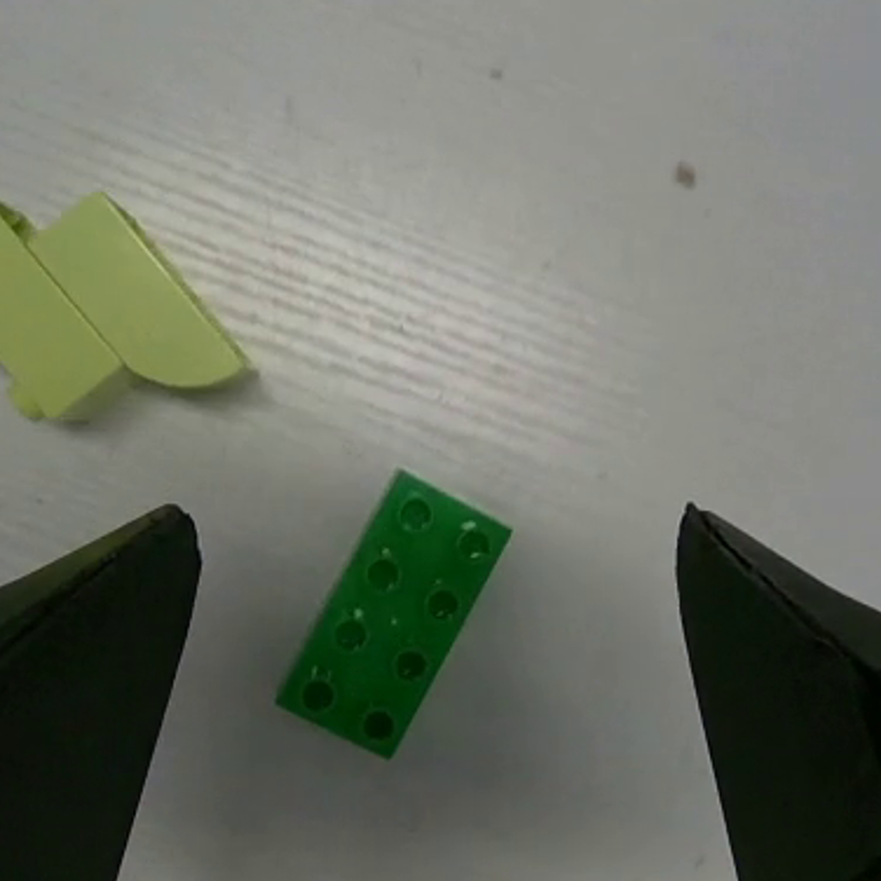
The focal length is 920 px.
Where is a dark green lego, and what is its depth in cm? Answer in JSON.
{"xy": [404, 598], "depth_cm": 21.9}
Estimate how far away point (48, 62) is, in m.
0.22
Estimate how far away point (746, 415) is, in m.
0.24
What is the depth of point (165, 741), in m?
0.22
